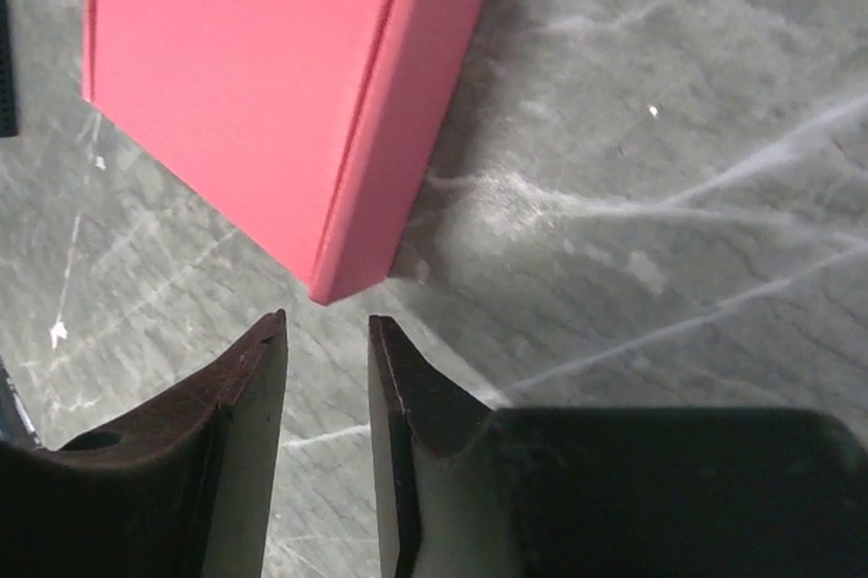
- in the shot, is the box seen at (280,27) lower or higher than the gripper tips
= Higher.
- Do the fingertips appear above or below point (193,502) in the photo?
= Above.
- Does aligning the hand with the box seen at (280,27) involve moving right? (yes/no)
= No.
